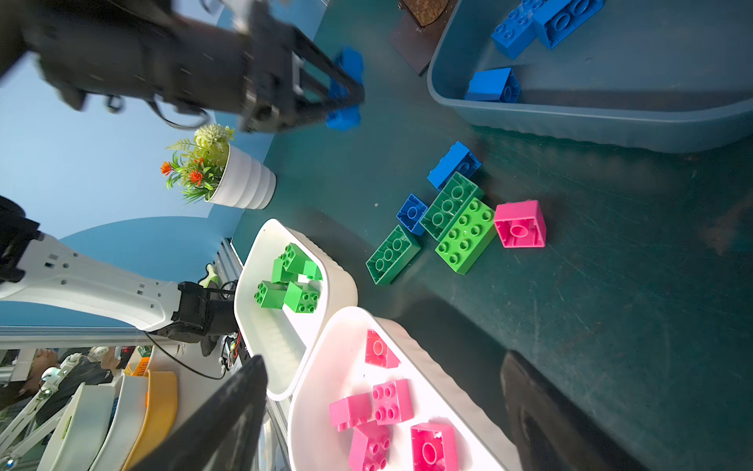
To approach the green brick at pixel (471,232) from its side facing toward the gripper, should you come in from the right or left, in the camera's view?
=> left
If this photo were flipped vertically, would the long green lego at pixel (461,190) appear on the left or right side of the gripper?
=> right
